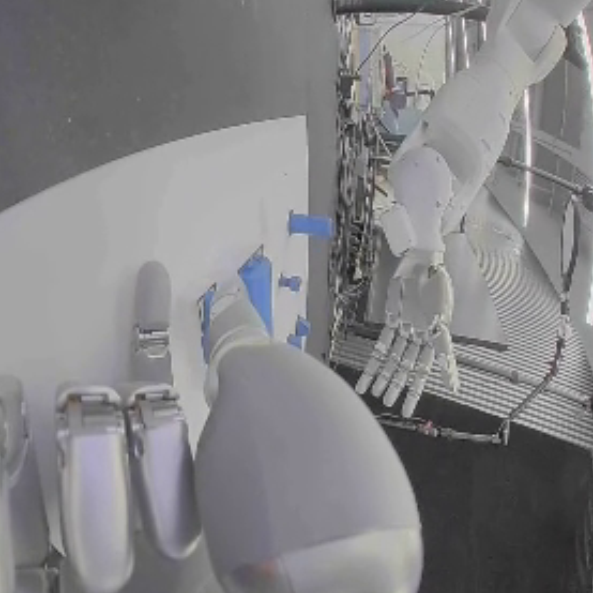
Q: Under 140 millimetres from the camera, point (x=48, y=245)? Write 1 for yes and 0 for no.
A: 1
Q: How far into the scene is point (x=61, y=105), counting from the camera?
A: 74 millimetres
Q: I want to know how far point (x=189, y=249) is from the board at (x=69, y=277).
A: 73 millimetres
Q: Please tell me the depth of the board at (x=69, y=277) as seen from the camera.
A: 82 millimetres
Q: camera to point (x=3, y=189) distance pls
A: 57 millimetres
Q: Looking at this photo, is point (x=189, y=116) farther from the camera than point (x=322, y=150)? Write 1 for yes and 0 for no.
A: 0
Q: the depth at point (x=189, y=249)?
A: 150 millimetres
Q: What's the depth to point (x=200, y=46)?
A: 146 millimetres
